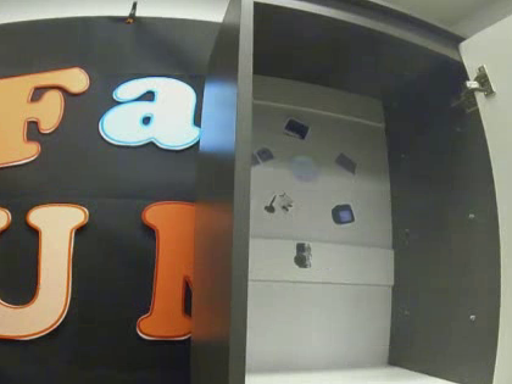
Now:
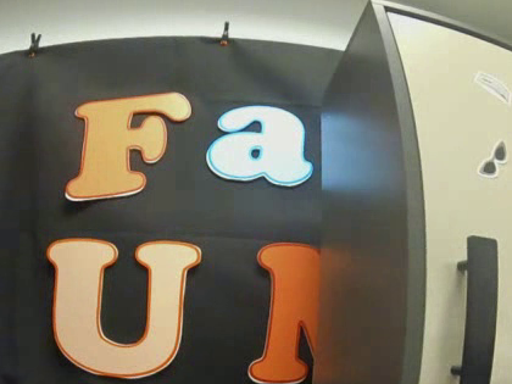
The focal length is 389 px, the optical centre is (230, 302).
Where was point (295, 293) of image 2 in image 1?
[179, 249]
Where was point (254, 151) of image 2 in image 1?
[145, 119]
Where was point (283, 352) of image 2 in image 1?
[169, 308]
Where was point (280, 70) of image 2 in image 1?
[180, 44]
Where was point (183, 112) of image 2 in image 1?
[81, 85]
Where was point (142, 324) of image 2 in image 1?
[33, 285]
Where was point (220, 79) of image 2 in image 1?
[120, 54]
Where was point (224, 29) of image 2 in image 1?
[132, 9]
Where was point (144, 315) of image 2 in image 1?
[35, 276]
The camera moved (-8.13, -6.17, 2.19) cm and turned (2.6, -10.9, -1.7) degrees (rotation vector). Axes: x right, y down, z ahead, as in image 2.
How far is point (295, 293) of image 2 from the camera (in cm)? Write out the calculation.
In image 1: (179, 249)
Lens distortion: too large to triangulate
Depth ≈ 74.1 cm
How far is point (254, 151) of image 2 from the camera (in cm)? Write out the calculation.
In image 1: (145, 119)
Lens distortion: too large to triangulate
Depth ≈ 81.3 cm
